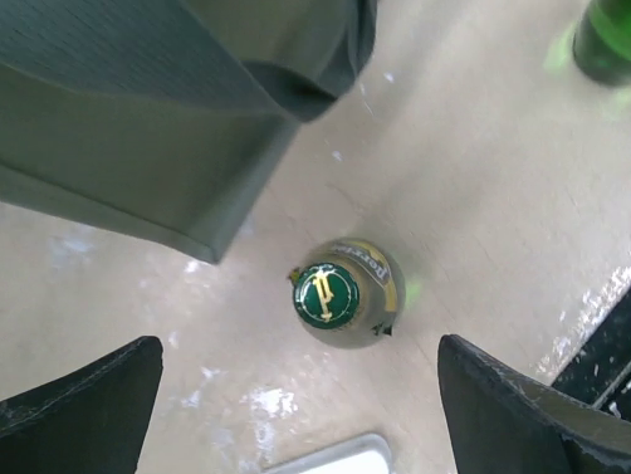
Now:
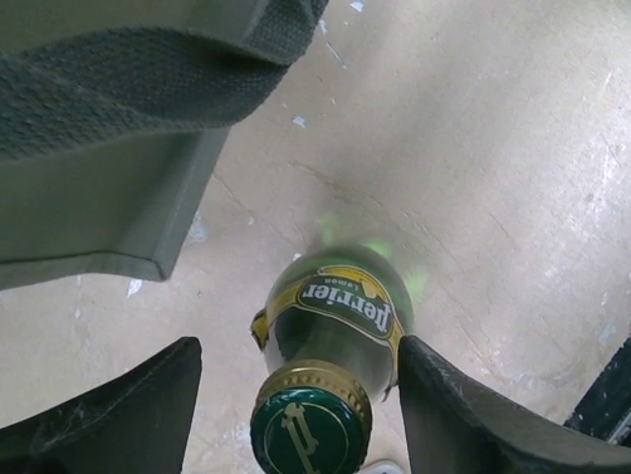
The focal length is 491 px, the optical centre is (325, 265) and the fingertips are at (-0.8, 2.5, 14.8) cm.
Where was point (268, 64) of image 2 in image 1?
[326, 95]
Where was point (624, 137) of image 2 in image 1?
[582, 191]
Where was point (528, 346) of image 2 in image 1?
[498, 347]
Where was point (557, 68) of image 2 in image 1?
[534, 136]
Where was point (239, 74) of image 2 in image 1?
[309, 98]
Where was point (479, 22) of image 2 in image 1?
[478, 97]
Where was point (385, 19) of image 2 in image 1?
[408, 88]
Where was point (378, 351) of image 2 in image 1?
[376, 288]
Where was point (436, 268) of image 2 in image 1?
[430, 277]
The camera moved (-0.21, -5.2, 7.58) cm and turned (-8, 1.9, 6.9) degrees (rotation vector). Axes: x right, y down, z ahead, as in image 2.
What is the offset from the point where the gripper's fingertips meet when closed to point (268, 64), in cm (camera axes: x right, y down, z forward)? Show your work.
In image 1: (326, 95)
Lens distortion: small
With the camera's turn undone = (326, 95) rotated by (8, -1.9, -6.9) degrees = (283, 16)
Parallax in y = 16 - 64 = -48 px
Pixels from centre = 16 - 265 = -249 px
Depth = (focal length * move down - pixels from centre * move ahead) / parallax = (491 * (-5.2) - (-249) * 7.58) / (-48) = (-2553.2 - (-1887.42)) / (-48) = -665.78 / (-48) = 13.9 cm
Right of the camera = (x - centre x) * depth / focal length = (268 - 325) * 13.9 / 491 = -1.6 cm
Down from the camera = (y - centre y) * depth / focal length = (64 - 265) * 13.9 / 491 = -5.7 cm
Offset = (right, down, depth) - fingertips = (-1.6, -5.7, 13.9) - (-0.8, 2.5, 14.8) = (-0.8, -8.2, -0.9) cm
Between the fingers? no
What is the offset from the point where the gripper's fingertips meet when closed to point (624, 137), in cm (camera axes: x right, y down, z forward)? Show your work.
In image 1: (582, 191)
Lens distortion: small
With the camera's turn undone = (582, 191) rotated by (8, -1.9, -6.9) degrees = (555, 90)
Parallax in x = 555 - 624 = -69 px
Pixels from centre = 555 - 325 = 230 px
Depth = (focal length * move right - pixels from centre * move ahead) / parallax = (491 * (-0.21) - 230 * 7.58) / (-69) = (-103.11 - 1743.4) / (-69) = -1846.51 / (-69) = 26.8 cm
Right of the camera: about 16.6 cm
Down from the camera: about -7.1 cm
Offset = (right, down, depth) - fingertips = (16.6, -7.1, 26.8) - (-0.8, 2.5, 14.8) = (17.4, -9.6, 12.0) cm
Between the fingers? no
